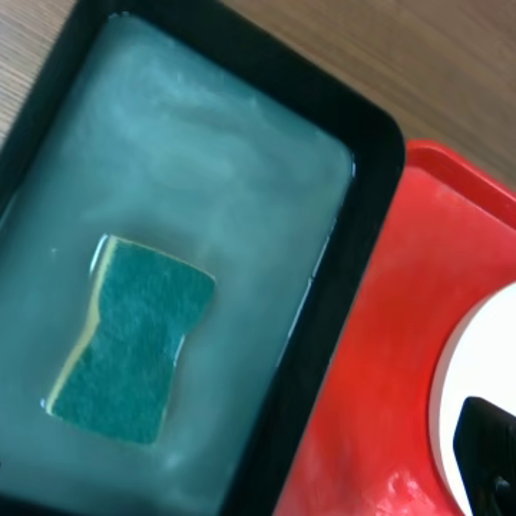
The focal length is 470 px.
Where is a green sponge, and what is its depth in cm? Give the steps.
Position in the image: (152, 293)
Edges: (96, 431), (161, 253)
Size in the image = sqrt((161 - 96)**2 + (431 - 253)**2) = 189 px
Real size ~ 8.9 cm
Distance = focal length * real size / size in the image = 470 * 8.9 / 189 = 22.1 cm
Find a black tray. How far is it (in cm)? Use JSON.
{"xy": [199, 22], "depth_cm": 23.9}
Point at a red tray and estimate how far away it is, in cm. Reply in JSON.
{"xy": [467, 238], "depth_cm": 32.4}
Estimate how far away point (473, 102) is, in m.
0.334
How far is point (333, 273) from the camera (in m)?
0.272
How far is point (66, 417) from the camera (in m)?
0.214
